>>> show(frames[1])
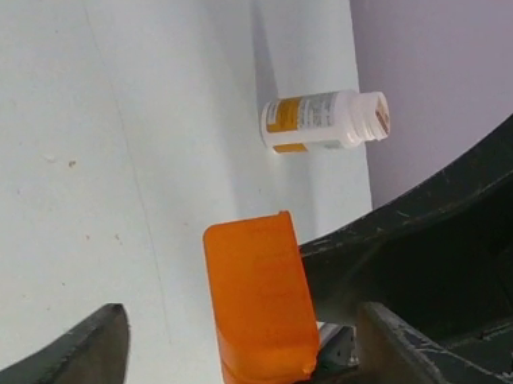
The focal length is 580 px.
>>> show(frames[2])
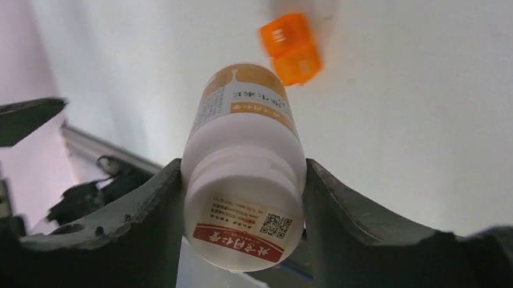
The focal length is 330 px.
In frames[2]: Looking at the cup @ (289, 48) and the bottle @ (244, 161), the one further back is the cup.
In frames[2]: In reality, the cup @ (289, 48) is 43 mm wide.
